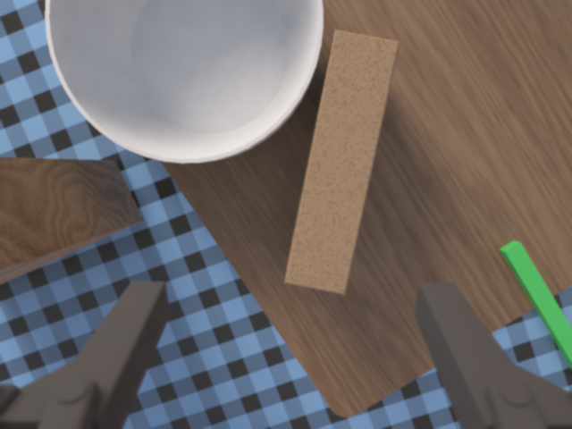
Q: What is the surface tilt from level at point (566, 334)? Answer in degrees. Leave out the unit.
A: 0
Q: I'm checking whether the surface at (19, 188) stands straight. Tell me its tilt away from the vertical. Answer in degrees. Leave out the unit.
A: 0
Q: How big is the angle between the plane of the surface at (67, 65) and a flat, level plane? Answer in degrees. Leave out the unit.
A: 88
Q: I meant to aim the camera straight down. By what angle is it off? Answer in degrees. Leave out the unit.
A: 7
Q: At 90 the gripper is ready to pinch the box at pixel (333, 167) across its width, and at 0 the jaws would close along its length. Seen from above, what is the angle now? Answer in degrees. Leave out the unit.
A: 79
